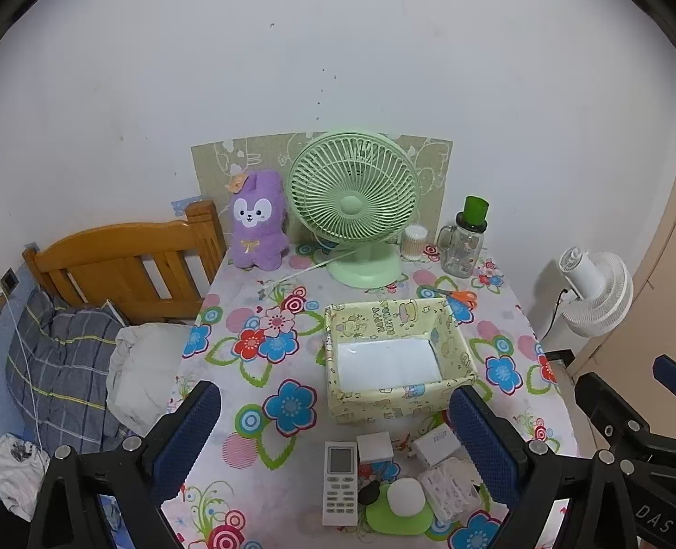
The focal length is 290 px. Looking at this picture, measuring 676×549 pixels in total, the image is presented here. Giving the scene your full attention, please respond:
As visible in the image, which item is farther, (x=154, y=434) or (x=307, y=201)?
(x=307, y=201)

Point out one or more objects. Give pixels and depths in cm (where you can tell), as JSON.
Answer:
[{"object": "clear white packet", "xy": [447, 491]}, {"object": "green fan", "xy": [354, 202], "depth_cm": 43.0}, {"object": "cotton-swab cup", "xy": [413, 242], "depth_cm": 64.7}, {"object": "white remote", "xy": [340, 482], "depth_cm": 29.0}, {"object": "green lid", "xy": [476, 210], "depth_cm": 52.9}, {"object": "white fan", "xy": [595, 294]}]

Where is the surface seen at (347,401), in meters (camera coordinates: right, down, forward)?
(0.011, 0.147, 0.306)

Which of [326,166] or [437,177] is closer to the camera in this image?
[326,166]

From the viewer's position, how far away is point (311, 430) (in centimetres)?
36.5

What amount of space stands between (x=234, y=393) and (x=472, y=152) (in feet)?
2.32

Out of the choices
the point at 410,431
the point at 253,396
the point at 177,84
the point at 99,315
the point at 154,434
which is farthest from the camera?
the point at 99,315

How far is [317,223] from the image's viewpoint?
1.583 ft

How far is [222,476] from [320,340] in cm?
28.5

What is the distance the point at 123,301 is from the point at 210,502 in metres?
0.83

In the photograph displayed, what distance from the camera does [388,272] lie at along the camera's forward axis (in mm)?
619

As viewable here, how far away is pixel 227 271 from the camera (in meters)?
0.65

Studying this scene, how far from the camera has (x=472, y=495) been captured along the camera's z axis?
10.54 inches

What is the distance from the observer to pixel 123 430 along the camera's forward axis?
566mm

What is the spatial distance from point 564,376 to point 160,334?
1809 mm

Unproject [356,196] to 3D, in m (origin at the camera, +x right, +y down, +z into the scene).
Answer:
(0.028, -0.120, 0.423)

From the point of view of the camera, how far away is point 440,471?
291 mm

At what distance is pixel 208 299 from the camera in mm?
574
